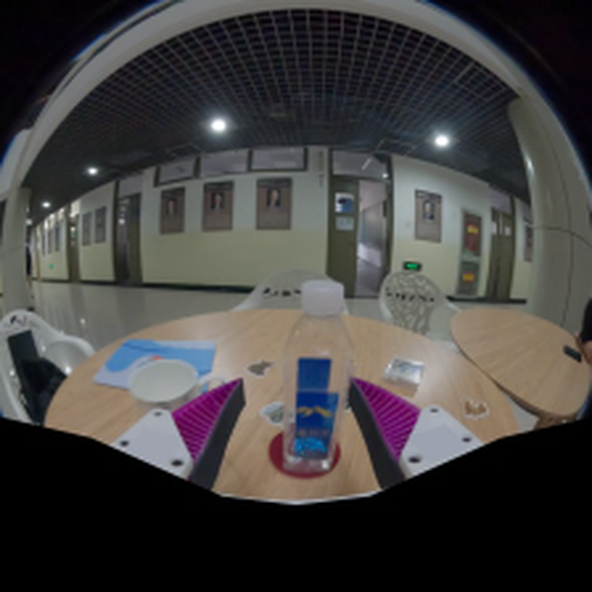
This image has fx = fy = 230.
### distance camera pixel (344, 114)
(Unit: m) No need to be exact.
2.06

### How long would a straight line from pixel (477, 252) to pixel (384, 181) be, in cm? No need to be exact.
240

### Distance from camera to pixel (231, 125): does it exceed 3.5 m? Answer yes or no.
no

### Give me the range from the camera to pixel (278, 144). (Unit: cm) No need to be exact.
307

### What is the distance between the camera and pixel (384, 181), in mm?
3356

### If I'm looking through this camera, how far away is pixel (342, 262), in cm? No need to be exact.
382

